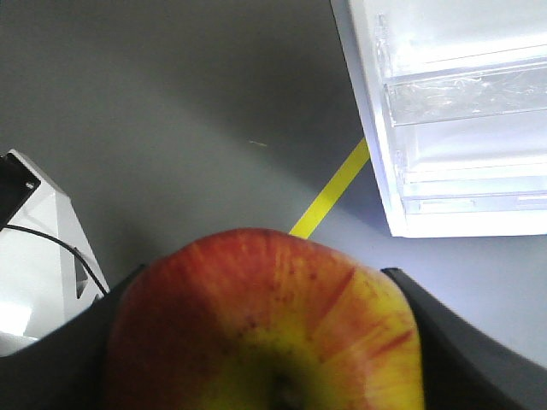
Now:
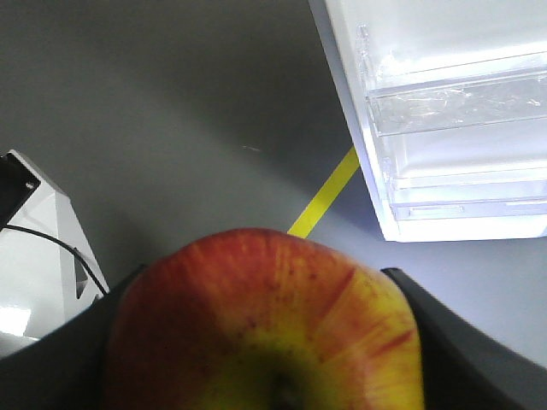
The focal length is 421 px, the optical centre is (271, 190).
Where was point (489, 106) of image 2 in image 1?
[507, 95]
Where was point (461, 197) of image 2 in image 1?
[472, 191]
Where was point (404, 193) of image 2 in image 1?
[414, 187]
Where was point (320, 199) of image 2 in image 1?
[325, 195]
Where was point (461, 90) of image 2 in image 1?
[479, 79]
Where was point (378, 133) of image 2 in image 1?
[393, 123]
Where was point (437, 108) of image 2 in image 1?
[454, 98]
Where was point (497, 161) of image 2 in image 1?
[509, 155]
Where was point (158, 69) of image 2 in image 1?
[164, 64]
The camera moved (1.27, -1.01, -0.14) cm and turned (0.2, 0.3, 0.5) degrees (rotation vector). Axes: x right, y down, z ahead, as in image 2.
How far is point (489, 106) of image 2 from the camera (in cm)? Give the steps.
Same point in image 1: (507, 95)
Lens distortion: small
Corrected for the turn = (507, 95) rotated by (-0.2, -0.3, -0.5) degrees = (503, 95)
Disparity in x = 503 - 489 = 14 px
Pixels from centre = 503 - 271 = 232 px
Depth = (focal length * move right - pixels from centre * move ahead) / disparity = (421 * 1.27 - 232 * (-0.14)) / 14 = (534.67 - (-32.48)) / 14 = 567.15 / 14 = 40.5 cm
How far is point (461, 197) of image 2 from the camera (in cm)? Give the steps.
Same point in image 1: (472, 191)
Lens distortion: small
Corrected for the turn = (472, 191) rotated by (-0.2, -0.3, -0.5) degrees = (469, 191)
Disparity in x = 469 - 461 = 8 px, too small to triangulate
Depth by eye ≈ 64.0 cm
